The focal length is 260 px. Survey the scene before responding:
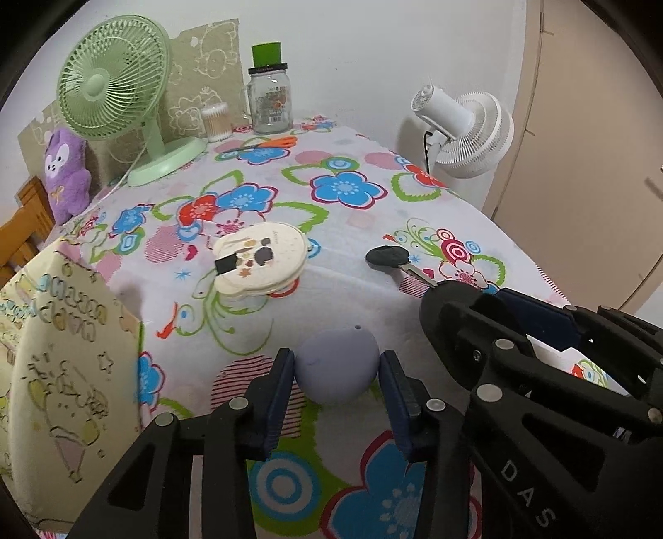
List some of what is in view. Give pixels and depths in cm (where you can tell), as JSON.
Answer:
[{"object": "cotton-swab pot", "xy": [216, 122], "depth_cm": 38.1}, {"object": "green desk fan", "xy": [120, 87]}, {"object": "purple plush", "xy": [66, 174]}, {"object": "cream round case", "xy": [261, 259], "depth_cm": 18.2}, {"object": "round lilac-grey ball", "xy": [338, 365], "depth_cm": 11.3}]

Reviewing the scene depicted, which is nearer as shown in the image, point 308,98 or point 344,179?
point 344,179

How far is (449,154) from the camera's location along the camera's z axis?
55.5 centimetres

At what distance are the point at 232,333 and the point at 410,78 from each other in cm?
78.6

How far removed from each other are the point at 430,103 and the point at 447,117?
0.06 metres

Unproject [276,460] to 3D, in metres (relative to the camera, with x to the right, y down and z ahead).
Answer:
(-0.030, 0.088, 0.107)

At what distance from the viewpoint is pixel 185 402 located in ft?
0.41

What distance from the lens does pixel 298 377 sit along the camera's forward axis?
0.12 meters

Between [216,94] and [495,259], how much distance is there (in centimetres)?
59.2

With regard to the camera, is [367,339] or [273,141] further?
[273,141]

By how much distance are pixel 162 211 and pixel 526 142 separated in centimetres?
121.7

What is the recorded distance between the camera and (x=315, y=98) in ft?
1.61

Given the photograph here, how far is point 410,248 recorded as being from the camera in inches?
7.95

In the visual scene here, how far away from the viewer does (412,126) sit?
0.65m

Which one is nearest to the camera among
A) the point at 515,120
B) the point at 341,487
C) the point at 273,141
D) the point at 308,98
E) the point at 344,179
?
the point at 341,487

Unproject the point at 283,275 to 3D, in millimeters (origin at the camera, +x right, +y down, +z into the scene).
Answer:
(-35, -10, 174)

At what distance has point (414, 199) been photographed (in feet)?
0.81

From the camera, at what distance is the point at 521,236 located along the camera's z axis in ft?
3.07
